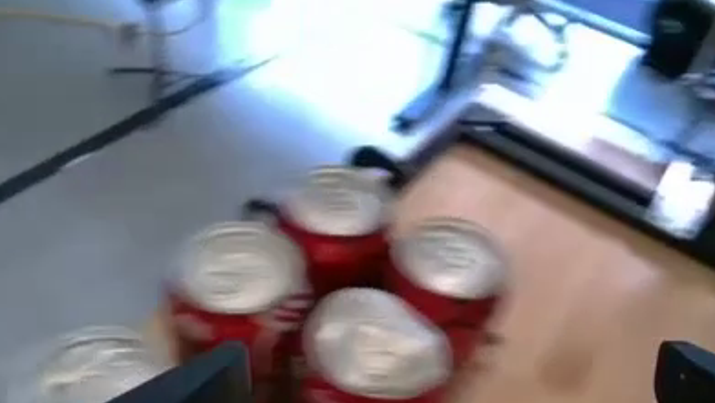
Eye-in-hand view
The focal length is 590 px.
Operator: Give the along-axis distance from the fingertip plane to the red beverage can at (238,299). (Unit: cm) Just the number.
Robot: 13.4
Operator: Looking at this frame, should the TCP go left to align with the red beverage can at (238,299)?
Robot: yes
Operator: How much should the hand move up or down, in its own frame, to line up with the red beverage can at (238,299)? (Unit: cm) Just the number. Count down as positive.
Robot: 4.5
